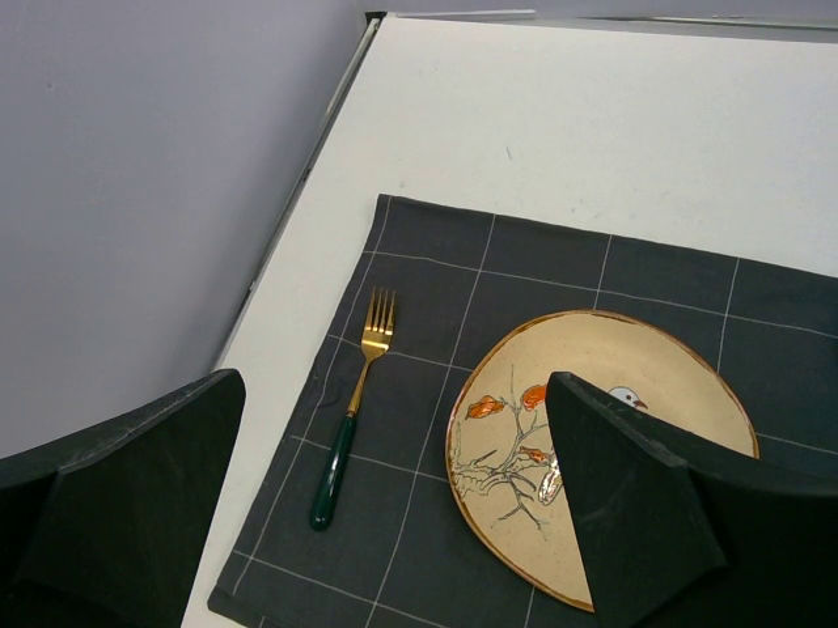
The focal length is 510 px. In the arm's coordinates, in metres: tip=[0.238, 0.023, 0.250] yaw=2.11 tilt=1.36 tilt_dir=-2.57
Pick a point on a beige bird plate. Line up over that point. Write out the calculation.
Beige bird plate: at (504, 474)
Spot straight below the gripper: (454, 496)
Error right in the image ≈ 0.034 m
Error up in the image ≈ 0.017 m
Image right, in the arm's axes = (cos(yaw), sin(yaw)) = (cos(2.11), sin(2.11)) = (-0.513, 0.858)
Image up, in the arm's axes = (-sin(yaw), cos(yaw)) = (-0.858, -0.513)
Move = error right × image right + error up × image up = 0.034 × (-0.513, 0.858) + 0.017 × (-0.858, -0.513) = (-0.032, 0.020) m
Goal = tip + move = (0.238, 0.023) + (-0.032, 0.020) = (0.206, 0.043) m
Distance to move = √((-0.032)² + 0.020²) = 0.038 m
Lined up already (within 0.02 m)? 0.038 ≥ 0.02, so no
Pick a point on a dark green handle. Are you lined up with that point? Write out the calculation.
Dark green handle: at (324, 504)
Spot straight below the gripper: (454, 496)
Error right in the image ≈ -0.095 m
Error up in the image ≈ -0.001 m
Image right, in the arm's axes = (cos(yaw), sin(yaw)) = (cos(2.11), sin(2.11)) = (-0.513, 0.858)
Image up, in the arm's axes = (-sin(yaw), cos(yaw)) = (-0.858, -0.513)
Move = error right × image right + error up × image up = -0.095 × (-0.513, 0.858) + (-0.001) × (-0.858, -0.513) = (0.050, -0.081) m
Goal = tip + move = (0.238, 0.023) + (0.050, -0.081) = (0.288, -0.058) m
Distance to move = √(0.050² + (-0.081)²) = 0.095 m
Lined up (within 0.02 m)? 0.095 ≥ 0.02, so no
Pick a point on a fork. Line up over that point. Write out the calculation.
Fork: at (376, 336)
Spot straight below the gripper: (454, 496)
Error right in the image ≈ -0.062 m
Error up in the image ≈ 0.130 m
Image right, in the arm's axes = (cos(yaw), sin(yaw)) = (cos(2.11), sin(2.11)) = (-0.513, 0.858)
Image up, in the arm's axes = (-sin(yaw), cos(yaw)) = (-0.858, -0.513)
Move = error right × image right + error up × image up = -0.062 × (-0.513, 0.858) + 0.130 × (-0.858, -0.513) = (-0.080, -0.120) m
Goal = tip + move = (0.238, 0.023) + (-0.080, -0.120) = (0.158, -0.097) m
Distance to move = √((-0.080)² + (-0.120)²) = 0.144 m
Lined up already (within 0.02 m)? 0.144 ≥ 0.02, so no
